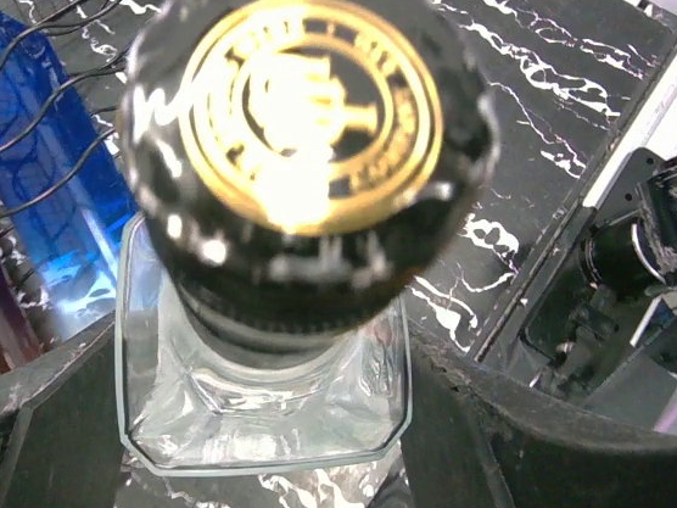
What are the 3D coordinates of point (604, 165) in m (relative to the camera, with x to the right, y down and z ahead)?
(0.218, -0.074, 0.464)

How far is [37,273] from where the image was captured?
0.36 metres

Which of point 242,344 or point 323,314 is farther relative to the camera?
point 242,344

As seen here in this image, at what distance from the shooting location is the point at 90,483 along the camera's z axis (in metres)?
0.09

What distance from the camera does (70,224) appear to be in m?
0.33

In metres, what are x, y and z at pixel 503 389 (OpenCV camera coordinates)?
(0.027, 0.023, 0.092)

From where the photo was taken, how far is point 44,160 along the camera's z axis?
1.040 ft

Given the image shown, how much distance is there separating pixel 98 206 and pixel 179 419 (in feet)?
0.85

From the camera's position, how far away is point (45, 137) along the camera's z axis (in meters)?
0.32

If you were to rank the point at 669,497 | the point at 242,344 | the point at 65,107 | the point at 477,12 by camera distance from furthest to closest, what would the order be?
the point at 477,12
the point at 65,107
the point at 242,344
the point at 669,497

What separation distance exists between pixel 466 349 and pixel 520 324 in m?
0.05

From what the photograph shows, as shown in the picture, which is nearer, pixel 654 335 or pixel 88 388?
pixel 88 388

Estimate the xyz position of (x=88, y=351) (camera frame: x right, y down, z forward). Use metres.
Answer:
(-0.050, 0.019, 0.099)

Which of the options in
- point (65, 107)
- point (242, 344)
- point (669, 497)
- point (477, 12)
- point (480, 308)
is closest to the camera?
point (669, 497)

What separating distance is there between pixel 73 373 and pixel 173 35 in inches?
2.40

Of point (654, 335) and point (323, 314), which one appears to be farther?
point (654, 335)

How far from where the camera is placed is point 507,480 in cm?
7.0

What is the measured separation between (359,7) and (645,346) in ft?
1.45

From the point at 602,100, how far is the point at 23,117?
46.0 centimetres

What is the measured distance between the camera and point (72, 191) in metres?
0.32

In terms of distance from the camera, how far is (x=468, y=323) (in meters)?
0.41

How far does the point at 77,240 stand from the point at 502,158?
335 mm

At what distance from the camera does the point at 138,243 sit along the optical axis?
0.12m
